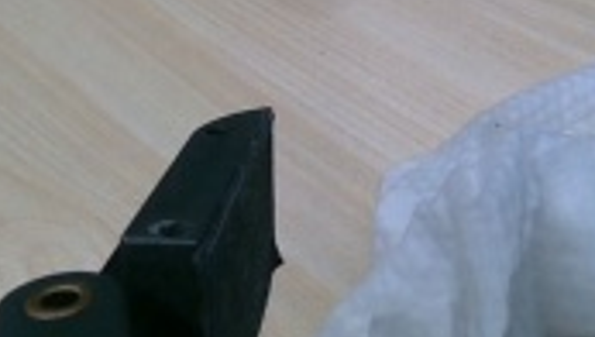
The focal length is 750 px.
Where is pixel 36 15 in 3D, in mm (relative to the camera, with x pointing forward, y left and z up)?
(226, 76, 45)

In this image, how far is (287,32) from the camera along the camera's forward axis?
19.8 cm

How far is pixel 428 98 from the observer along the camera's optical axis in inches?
6.92

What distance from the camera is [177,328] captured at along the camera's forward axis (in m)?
0.07

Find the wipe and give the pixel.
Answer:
(486,280)

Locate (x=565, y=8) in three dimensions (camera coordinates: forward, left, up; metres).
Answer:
(0.181, -0.068, 0.040)

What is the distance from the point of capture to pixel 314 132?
0.584ft

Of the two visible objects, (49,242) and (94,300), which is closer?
(94,300)

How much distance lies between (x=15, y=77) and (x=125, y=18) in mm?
34

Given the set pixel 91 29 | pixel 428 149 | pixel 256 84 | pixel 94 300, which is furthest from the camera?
pixel 91 29

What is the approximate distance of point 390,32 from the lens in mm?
190

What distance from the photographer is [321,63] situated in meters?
0.19

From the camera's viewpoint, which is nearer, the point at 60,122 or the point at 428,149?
the point at 428,149

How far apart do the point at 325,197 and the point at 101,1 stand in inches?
3.96

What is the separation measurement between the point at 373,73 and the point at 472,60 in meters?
0.03

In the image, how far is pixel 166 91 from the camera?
196 mm

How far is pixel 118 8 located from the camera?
219 mm

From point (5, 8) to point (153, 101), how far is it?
0.07 metres
